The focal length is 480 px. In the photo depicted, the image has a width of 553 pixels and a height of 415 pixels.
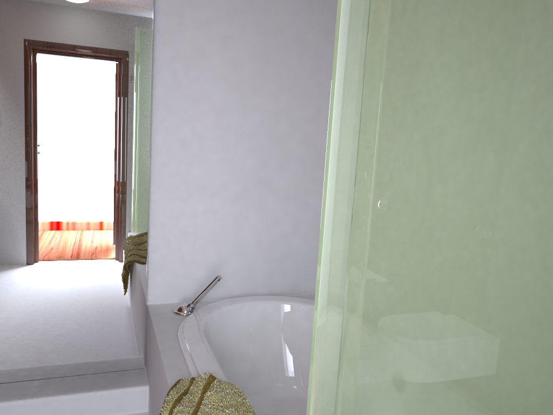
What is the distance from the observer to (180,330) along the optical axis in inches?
78.7

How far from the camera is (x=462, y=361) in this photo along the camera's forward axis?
396 mm

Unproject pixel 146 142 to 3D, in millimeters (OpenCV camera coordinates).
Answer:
(-595, -297, 2186)

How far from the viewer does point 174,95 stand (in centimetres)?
222

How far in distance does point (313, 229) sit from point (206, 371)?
1.13 meters

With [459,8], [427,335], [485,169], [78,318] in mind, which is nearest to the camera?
[485,169]

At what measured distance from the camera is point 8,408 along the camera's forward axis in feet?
6.58

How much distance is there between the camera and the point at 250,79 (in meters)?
2.33

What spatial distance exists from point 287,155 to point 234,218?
42 centimetres

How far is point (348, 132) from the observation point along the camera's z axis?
561mm

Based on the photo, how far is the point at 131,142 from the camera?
217cm

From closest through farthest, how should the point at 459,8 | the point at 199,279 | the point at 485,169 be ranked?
the point at 485,169
the point at 459,8
the point at 199,279

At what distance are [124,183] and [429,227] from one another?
6.35 feet

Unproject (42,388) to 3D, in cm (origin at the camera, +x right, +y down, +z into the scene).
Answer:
(-104, 80, 212)

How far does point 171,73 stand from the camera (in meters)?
2.20

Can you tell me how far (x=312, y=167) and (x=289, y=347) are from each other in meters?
0.92

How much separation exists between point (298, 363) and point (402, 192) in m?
2.02

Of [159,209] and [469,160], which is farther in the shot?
[159,209]

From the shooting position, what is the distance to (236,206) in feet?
7.89

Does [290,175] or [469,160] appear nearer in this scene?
[469,160]

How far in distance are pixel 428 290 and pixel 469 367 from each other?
74mm

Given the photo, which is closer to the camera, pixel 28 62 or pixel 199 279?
pixel 28 62

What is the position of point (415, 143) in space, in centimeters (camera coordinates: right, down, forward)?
(13, -6, 46)
